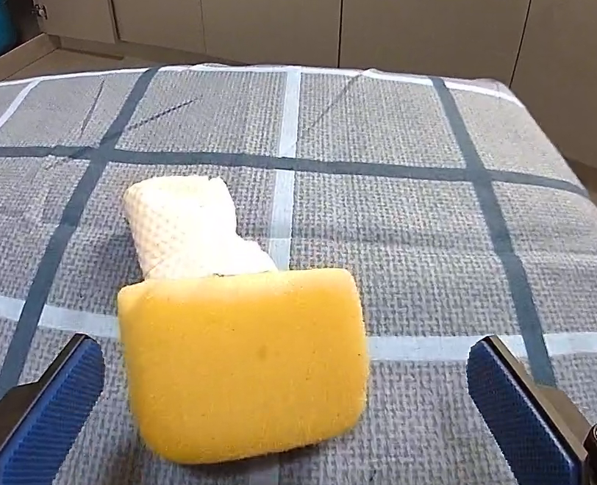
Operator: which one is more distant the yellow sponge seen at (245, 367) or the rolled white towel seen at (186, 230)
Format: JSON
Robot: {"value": "rolled white towel"}
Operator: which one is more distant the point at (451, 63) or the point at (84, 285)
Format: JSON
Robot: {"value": "point at (451, 63)"}
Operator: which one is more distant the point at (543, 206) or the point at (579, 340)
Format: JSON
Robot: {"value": "point at (543, 206)"}
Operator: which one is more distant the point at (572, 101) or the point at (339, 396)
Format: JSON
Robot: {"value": "point at (572, 101)"}
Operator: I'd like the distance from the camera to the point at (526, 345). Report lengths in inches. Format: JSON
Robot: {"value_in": 6.5}
